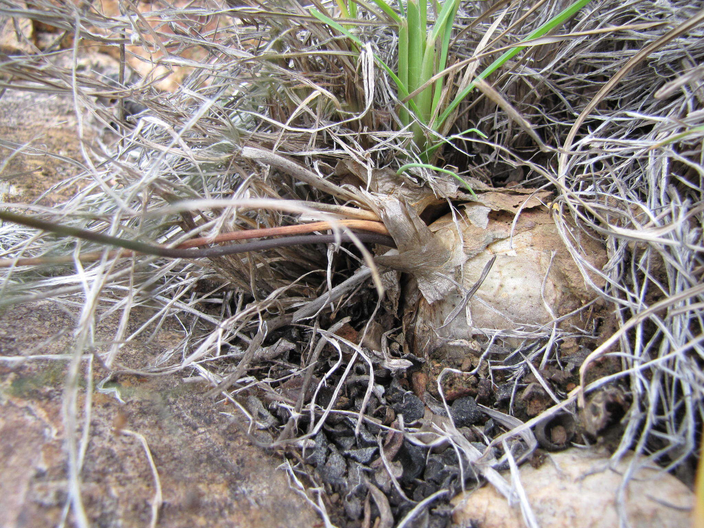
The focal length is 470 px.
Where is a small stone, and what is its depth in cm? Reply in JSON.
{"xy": [333, 468], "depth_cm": 9.7}
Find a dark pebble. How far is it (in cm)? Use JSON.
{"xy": [411, 461], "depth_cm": 9.8}
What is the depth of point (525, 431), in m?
0.10
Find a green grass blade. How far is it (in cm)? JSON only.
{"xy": [403, 65], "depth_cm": 11.8}
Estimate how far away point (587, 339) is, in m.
0.10
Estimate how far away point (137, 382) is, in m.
0.10
